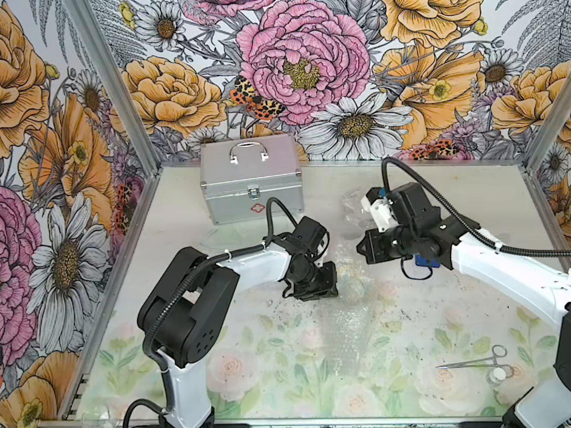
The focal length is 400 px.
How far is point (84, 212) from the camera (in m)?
0.93
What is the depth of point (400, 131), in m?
1.19
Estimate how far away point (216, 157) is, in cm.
102.6
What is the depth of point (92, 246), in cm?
96.1
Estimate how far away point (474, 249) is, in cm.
57.7
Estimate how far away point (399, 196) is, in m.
0.69
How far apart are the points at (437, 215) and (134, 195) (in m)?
0.91
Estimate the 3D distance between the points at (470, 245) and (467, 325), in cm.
40.6
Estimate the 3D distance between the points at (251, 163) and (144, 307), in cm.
55.6
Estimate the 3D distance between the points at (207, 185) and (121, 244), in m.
0.35
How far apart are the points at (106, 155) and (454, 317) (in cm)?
95.2
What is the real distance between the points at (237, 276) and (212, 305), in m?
0.05
